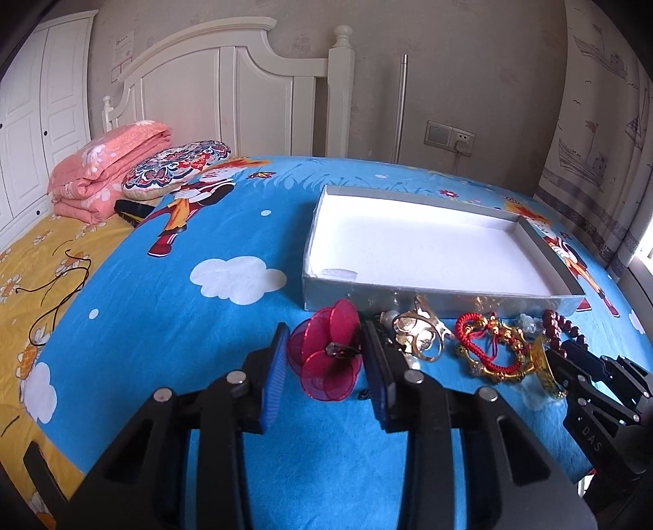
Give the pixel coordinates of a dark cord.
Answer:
(68, 296)

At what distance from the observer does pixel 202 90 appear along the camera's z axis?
0.75 meters

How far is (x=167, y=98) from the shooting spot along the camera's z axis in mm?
793

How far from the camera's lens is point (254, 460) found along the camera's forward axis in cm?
9.9

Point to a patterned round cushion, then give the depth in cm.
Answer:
[176,167], 54.7 cm

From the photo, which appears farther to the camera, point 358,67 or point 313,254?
point 358,67

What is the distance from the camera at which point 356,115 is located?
0.75m

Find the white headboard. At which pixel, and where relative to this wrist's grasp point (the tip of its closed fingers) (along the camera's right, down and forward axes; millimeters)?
(229,90), offset (-371, -723, 608)

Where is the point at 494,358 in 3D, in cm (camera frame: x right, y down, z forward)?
(11.7, 6.2, 13.8)

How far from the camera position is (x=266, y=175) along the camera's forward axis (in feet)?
1.31

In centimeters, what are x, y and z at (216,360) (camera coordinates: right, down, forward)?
(-7.0, 6.0, 14.5)

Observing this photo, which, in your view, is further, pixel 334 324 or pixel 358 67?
pixel 358 67

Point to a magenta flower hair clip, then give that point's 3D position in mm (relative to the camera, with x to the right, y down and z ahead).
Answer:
(327, 359), at (1, 37, 99)

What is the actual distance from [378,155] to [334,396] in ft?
2.83

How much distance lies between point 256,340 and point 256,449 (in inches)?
2.91

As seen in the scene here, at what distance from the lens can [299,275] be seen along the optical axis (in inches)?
8.39

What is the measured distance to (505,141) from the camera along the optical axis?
2.066 feet

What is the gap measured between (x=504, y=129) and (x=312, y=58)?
69.1 cm

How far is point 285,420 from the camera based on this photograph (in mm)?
119

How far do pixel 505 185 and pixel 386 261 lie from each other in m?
0.83

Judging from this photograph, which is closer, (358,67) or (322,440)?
(322,440)
